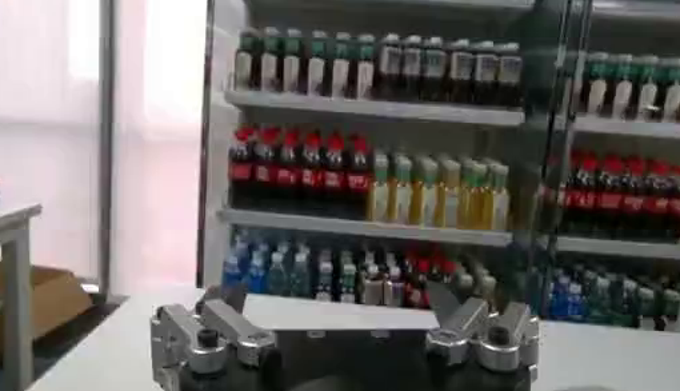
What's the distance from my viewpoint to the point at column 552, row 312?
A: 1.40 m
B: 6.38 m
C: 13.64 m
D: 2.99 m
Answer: A
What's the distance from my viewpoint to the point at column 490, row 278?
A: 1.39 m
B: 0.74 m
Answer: A
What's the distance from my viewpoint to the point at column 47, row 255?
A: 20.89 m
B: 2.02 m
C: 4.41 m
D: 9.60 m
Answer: B
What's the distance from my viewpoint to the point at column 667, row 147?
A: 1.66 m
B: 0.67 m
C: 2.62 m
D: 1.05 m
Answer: A
